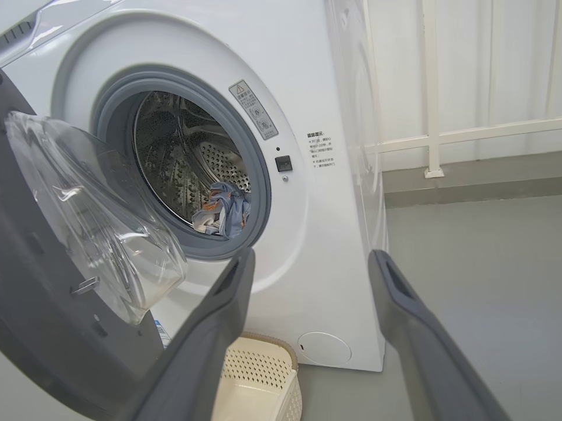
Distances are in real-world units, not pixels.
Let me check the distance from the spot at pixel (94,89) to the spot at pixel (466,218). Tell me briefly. About 106.5 cm apart.
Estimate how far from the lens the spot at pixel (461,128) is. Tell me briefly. The camera is 101.9 cm from the spot at pixel (461,128).
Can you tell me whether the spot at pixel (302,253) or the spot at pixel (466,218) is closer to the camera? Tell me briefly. The spot at pixel (302,253).
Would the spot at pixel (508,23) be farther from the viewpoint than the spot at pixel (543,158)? no
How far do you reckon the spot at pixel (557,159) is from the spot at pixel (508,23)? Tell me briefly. About 52.3 cm apart.
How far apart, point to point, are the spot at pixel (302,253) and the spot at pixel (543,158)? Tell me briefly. They're about 114.5 cm apart.
